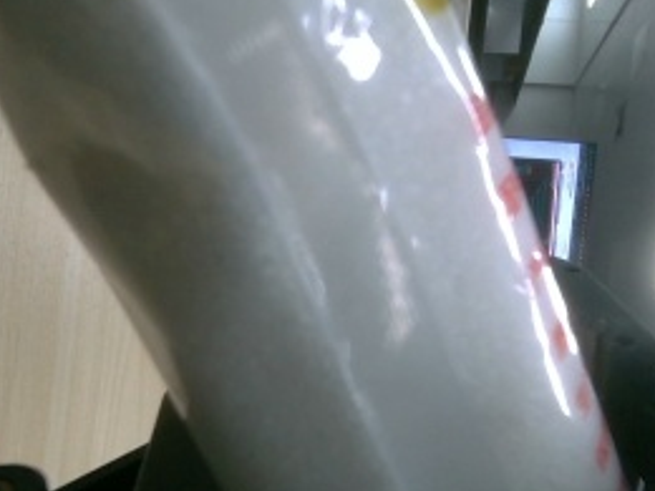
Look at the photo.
**how far away is the bag at x=348, y=288 from the camera in this shot**
5.2 centimeters

**Point x=288, y=144 or point x=1, y=275, farther from camera?**
point x=1, y=275

